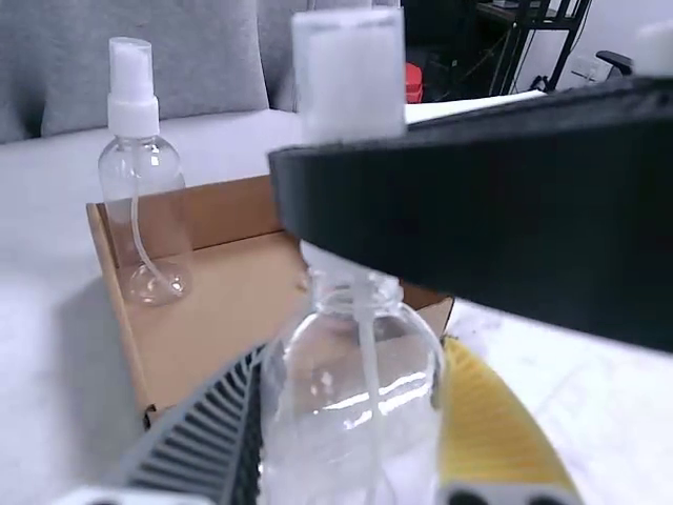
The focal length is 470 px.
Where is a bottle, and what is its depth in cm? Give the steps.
Position in the image: (139, 163)
Endpoints: (115, 37), (165, 303)
Apparent size = √((165 - 115)² + (303 - 37)²) = 271 px
Real size ≈ 14.5 cm
Depth = focal length × real size / apparent size = 470 × 14.5 / 271 = 25.1 cm
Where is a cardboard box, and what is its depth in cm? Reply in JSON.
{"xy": [248, 267], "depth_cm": 32.1}
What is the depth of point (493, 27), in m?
1.660
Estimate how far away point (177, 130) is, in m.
0.464
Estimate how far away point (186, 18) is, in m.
0.393
